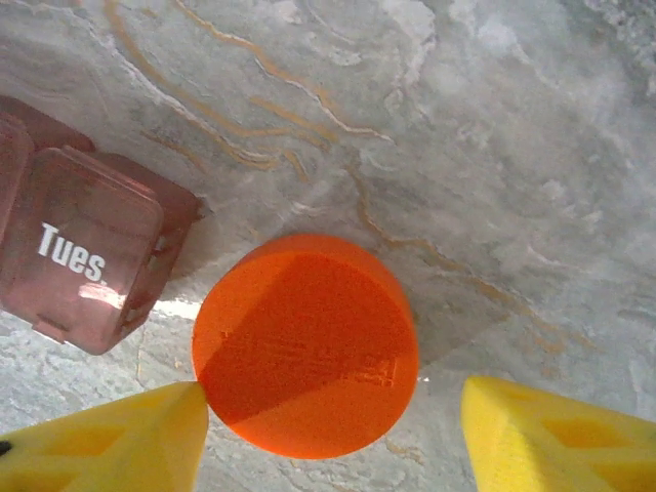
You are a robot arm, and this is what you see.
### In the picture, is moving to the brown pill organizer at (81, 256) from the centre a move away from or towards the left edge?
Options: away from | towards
towards

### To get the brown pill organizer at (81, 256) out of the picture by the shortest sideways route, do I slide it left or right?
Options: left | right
left

